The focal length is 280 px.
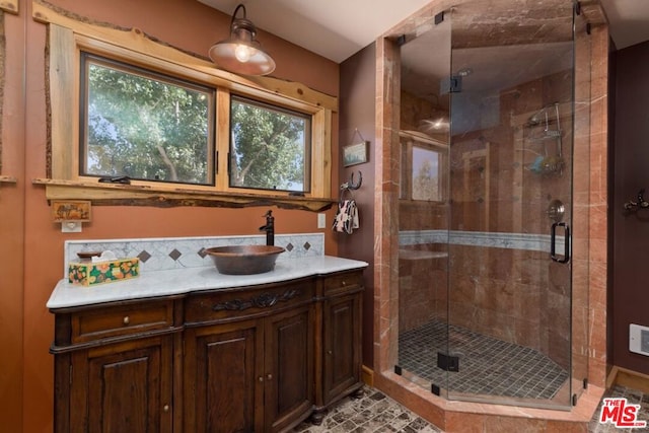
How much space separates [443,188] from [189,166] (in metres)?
2.53

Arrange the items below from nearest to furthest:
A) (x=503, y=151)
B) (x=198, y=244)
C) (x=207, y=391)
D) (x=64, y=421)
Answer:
(x=64, y=421)
(x=207, y=391)
(x=198, y=244)
(x=503, y=151)

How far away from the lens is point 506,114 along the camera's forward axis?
2791mm

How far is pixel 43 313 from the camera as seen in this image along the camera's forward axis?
1370 mm

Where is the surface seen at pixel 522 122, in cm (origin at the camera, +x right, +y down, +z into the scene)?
(188, -89, 270)

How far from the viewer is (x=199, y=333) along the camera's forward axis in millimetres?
1274

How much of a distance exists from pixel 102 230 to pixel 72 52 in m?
0.91

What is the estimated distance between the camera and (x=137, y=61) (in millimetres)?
1645

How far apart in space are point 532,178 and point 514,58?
3.47 feet

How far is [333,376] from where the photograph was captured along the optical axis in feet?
5.96

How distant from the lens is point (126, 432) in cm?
111

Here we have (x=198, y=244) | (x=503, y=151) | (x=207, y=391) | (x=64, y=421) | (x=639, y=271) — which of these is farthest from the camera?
(x=503, y=151)

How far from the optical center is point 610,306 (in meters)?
2.15

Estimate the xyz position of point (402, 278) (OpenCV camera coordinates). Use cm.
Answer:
(74, 59, 272)

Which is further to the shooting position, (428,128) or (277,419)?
(428,128)

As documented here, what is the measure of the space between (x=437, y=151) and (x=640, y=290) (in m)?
1.95

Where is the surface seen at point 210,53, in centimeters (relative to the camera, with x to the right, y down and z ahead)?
(-62, -89, 155)

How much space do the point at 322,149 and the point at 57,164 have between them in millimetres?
1685

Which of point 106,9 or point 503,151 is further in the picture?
point 503,151

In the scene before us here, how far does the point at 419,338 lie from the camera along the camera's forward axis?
276 cm

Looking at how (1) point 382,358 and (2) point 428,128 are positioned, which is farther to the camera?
(2) point 428,128

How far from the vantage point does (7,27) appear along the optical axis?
1.30 meters

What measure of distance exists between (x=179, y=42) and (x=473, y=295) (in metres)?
3.29
